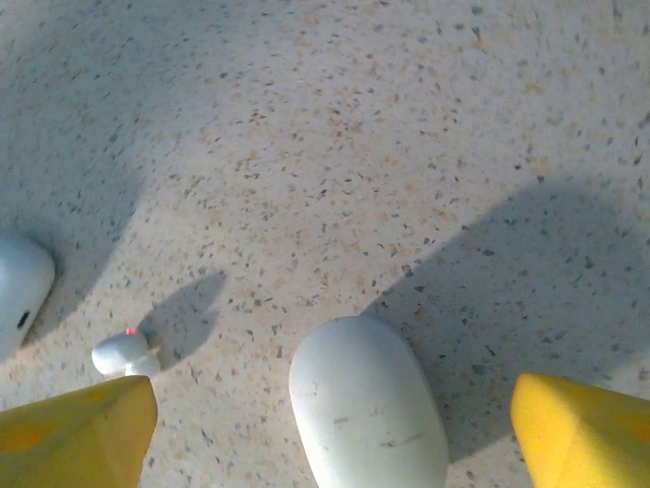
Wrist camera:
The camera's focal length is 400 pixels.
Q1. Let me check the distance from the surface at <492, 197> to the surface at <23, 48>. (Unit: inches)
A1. Close to 10.3 in.

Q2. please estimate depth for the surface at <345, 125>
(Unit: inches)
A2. Roughly 6.3 in.

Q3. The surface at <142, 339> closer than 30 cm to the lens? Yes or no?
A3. Yes.

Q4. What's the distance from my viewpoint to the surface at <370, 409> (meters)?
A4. 0.110 m from the camera.

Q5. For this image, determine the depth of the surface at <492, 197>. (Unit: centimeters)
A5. The camera is 13.9 cm from the surface at <492, 197>.

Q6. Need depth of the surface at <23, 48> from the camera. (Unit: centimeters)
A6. Around 22.3 cm.

